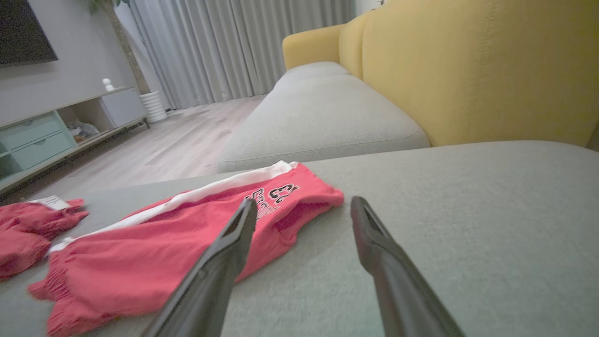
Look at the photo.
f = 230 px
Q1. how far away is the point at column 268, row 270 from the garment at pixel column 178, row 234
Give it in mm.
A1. The distance separating the garment at pixel column 178, row 234 and the point at column 268, row 270 is roughly 112 mm.

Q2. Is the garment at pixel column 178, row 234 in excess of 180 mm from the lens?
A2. yes

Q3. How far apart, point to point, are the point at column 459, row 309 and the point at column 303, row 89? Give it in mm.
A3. The vector from the point at column 459, row 309 to the point at column 303, row 89 has a length of 1073 mm.

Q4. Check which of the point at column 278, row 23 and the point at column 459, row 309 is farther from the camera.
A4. Comparing the point at column 278, row 23 with the point at column 459, row 309, the object at greater depth is the point at column 278, row 23.

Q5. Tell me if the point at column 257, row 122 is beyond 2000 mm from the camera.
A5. no

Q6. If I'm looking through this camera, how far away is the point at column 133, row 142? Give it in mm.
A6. The scene depth at the point at column 133, row 142 is 2363 mm.

